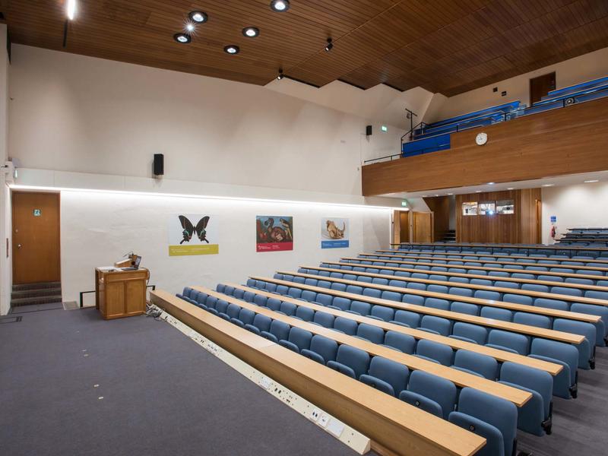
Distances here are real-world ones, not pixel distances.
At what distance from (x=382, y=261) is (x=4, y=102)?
8724mm

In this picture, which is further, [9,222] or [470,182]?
[470,182]

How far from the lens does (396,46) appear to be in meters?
8.28

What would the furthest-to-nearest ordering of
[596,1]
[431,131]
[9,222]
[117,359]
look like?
[431,131] > [596,1] > [9,222] > [117,359]

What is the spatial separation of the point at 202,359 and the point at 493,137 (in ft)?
30.1

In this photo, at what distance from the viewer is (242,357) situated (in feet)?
11.9

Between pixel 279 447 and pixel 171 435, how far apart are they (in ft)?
2.47

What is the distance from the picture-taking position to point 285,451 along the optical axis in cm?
213

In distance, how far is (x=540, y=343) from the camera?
337 cm

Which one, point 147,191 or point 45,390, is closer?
point 45,390

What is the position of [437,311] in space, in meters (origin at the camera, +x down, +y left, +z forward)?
(1.04, -1.66, 4.35)

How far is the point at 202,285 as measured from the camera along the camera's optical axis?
893cm

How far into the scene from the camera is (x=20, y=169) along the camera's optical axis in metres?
6.57

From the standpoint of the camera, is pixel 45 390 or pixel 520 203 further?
pixel 520 203

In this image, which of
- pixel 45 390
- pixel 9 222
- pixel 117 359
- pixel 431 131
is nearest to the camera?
pixel 45 390

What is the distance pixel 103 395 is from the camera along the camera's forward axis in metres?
2.96

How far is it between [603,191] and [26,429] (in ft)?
55.9

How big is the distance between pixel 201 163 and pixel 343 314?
5965mm

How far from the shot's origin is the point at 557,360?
10.1 feet

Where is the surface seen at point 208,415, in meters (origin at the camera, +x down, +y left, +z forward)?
(1.39, 0.71, 2.59)

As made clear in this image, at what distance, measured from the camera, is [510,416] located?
2219mm

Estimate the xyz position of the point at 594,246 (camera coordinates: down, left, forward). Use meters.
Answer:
(0.50, -7.78, 9.37)

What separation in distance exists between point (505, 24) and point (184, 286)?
984 cm
